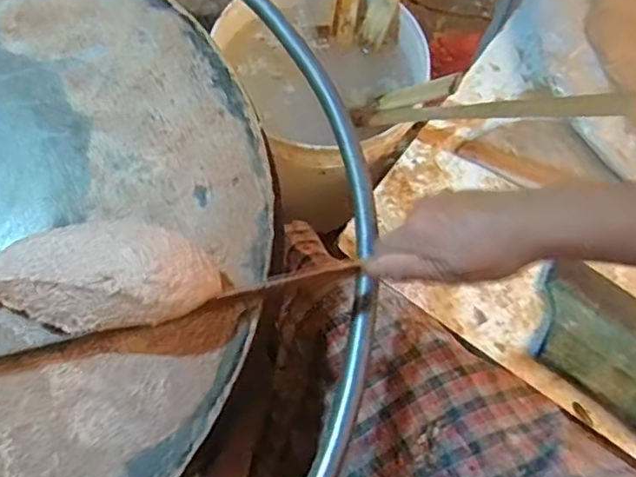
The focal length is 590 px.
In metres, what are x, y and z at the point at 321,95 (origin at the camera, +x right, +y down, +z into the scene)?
(0.002, -0.138, 0.572)

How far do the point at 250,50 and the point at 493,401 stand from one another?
0.544m

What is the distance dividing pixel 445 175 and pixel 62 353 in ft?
1.595

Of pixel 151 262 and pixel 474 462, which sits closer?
pixel 151 262

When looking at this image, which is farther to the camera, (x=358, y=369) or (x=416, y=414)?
(x=416, y=414)

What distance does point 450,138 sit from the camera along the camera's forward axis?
29.77 inches

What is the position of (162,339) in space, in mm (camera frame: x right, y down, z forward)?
(-115, 74, 426)

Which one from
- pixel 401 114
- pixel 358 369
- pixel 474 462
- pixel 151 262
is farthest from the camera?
pixel 401 114

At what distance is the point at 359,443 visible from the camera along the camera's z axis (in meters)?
0.516

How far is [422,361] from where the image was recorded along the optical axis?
547mm

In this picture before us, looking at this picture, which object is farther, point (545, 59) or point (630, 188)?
point (545, 59)

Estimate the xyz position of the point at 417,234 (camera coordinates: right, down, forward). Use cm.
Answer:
(6.7, -0.4, 43.4)

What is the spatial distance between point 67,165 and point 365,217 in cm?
25.7

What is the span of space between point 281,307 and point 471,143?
1.040 feet

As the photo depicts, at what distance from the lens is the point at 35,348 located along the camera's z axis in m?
0.412

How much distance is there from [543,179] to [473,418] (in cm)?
32.8

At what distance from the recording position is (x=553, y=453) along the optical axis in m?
0.515

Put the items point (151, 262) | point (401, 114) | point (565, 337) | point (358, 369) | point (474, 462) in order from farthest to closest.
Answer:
point (401, 114) → point (565, 337) → point (474, 462) → point (358, 369) → point (151, 262)

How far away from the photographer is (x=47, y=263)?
396mm

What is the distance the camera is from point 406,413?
1.730 feet

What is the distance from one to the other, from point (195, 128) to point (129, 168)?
68 millimetres

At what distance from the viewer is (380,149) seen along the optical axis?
756 mm

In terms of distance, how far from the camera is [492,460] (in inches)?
20.32
